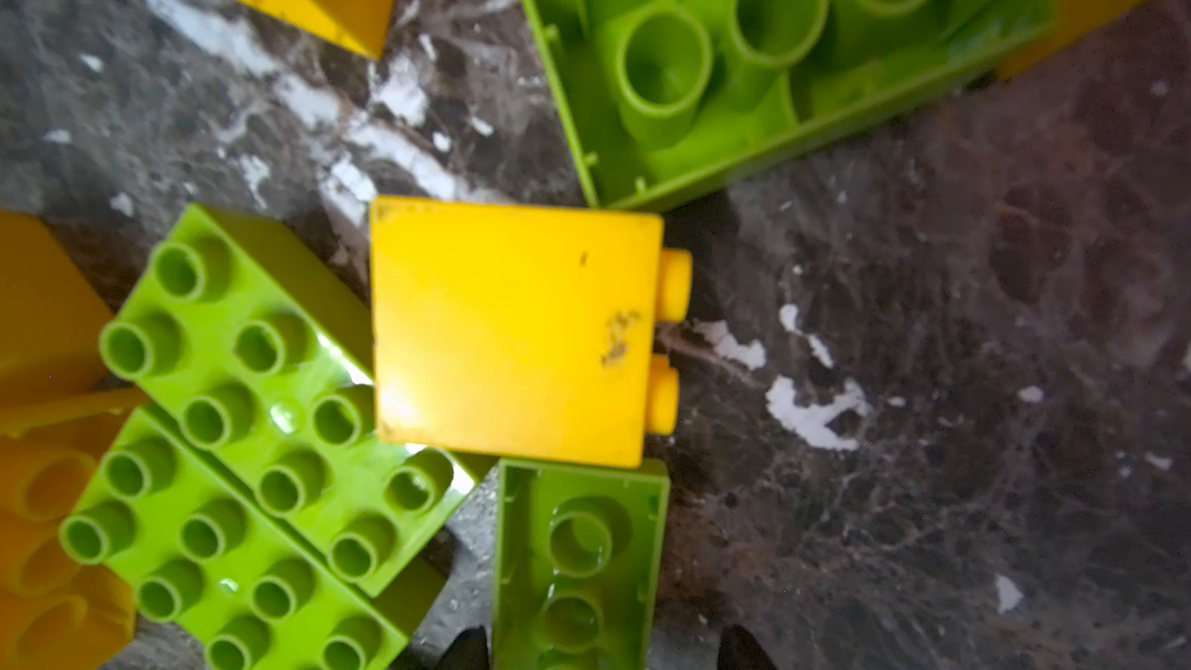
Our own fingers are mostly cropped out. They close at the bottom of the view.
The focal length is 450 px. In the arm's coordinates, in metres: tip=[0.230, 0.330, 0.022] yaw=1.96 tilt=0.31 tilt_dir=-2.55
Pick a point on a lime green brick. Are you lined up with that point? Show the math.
Lime green brick: pixel (579, 518)
Where the gripper would land: (601, 648)
Gap right in the image ≈ -0.005 m
Gap up in the image ≈ 0.028 m
Image right, in the arm's axes = (cos(yaw), sin(yaw)) = (cos(1.96), sin(1.96)) = (-0.379, 0.925)
Image up, in the arm's axes = (-sin(yaw), cos(yaw)) = (-0.925, -0.379)
Move = gap right × image right + gap up × image up = -0.005 × (-0.379, 0.925) + 0.028 × (-0.925, -0.379) = (-0.024, -0.015) m
New position = tip + move = (0.230, 0.330) + (-0.024, -0.015) = (0.206, 0.315) m
Distance to move = √((-0.024)² + (-0.015)²) = 0.028 m
Lined up (within 0.02 m)? 0.028 ≥ 0.02, so no
